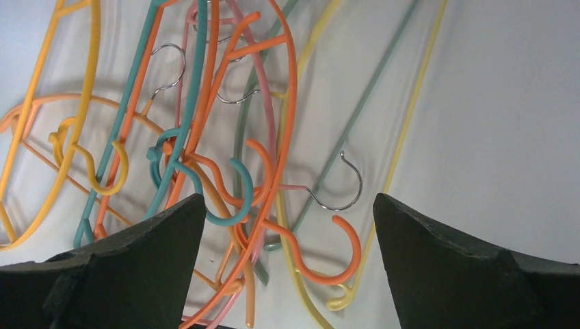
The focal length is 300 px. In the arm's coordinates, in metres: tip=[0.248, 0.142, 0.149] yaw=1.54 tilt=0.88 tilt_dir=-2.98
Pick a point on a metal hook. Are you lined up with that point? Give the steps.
Metal hook: pixel (165, 44)
Going straight down, the gripper lands at: (322, 177)
Offset right in the image ~ -0.172 m
Offset up in the image ~ 0.141 m
Image right, in the arm's axes = (cos(yaw), sin(yaw)) = (cos(1.54), sin(1.54)) = (0.031, 1.000)
Image up, in the arm's axes = (-sin(yaw), cos(yaw)) = (-1.000, 0.031)
Move = offset right * image right + offset up * image up = -0.172 * (0.031, 1.000) + 0.141 * (-1.000, 0.031) = (-0.146, -0.168) m
Goal = tip + move = (0.248, 0.142) + (-0.146, -0.168) = (0.102, -0.026) m
Length of the move = sqrt((-0.146)**2 + (-0.168)**2) = 0.223 m
Lined up (within 0.02 m)? 0.223 >= 0.02, so no
